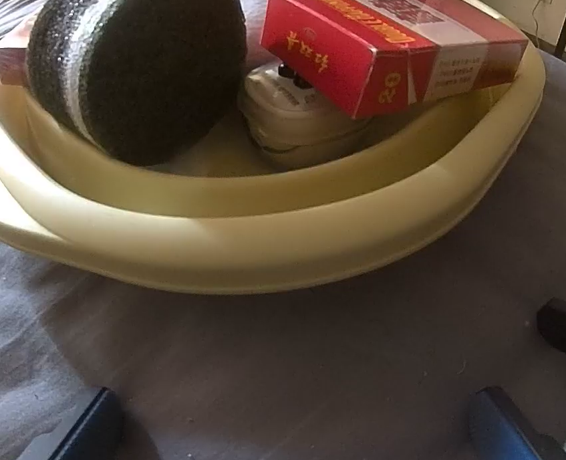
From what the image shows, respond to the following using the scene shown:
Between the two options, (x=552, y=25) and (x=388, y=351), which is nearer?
(x=388, y=351)

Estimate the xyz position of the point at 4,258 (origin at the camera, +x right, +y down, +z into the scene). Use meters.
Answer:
(-0.108, 0.008, 0.133)

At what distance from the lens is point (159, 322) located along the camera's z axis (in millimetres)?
121

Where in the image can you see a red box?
(392, 45)

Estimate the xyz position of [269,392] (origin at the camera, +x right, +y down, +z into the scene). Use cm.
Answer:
(-0.4, 4.5, 10.8)

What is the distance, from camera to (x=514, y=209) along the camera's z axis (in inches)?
5.69

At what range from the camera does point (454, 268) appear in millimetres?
132

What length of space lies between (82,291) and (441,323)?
11.8 cm

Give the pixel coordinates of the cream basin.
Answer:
(198,229)

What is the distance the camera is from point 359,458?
0.312 feet

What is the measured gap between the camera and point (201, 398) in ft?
0.349

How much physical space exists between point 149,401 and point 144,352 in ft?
0.052

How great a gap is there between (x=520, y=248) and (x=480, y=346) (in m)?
0.044

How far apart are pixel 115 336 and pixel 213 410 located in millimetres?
39

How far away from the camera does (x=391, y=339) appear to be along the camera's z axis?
0.117 metres

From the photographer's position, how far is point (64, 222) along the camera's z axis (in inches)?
3.33

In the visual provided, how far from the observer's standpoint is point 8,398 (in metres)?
0.100

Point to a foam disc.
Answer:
(138, 62)

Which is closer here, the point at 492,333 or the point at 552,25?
the point at 492,333

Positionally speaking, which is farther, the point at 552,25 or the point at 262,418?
the point at 552,25
